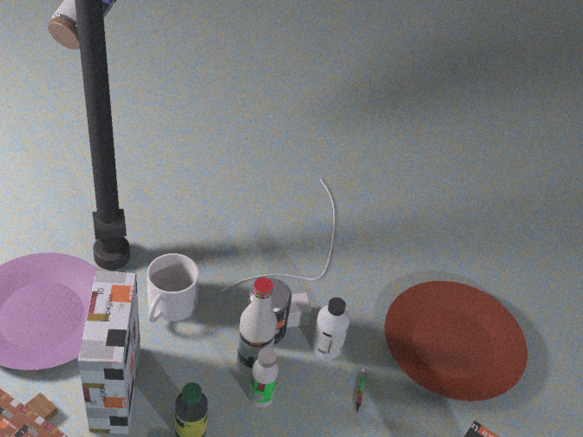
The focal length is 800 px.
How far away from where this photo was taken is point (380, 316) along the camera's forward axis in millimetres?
1506

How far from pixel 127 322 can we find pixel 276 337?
327 mm

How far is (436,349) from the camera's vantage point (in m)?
1.46

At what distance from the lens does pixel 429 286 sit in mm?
1545

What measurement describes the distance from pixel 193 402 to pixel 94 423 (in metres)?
0.18

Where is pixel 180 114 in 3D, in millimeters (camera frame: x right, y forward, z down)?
(-257, 1843, -241)

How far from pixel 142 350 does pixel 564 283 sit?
0.85 m

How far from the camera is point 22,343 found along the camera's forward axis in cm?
137.6

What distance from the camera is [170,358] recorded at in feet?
4.57

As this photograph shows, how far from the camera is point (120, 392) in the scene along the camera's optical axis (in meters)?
1.19

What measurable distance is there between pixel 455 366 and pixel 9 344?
0.79m

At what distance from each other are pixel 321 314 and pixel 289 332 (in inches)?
4.31

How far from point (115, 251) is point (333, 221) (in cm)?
45.3

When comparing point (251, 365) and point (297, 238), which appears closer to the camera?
point (251, 365)

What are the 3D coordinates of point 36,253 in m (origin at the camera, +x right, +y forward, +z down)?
(-0.480, 1.489, 0.066)

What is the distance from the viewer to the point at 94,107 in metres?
1.28

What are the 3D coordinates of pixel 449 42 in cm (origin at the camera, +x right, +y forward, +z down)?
(43.0, 216.9, -48.0)

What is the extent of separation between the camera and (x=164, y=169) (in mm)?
1714

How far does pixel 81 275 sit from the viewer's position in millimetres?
1478
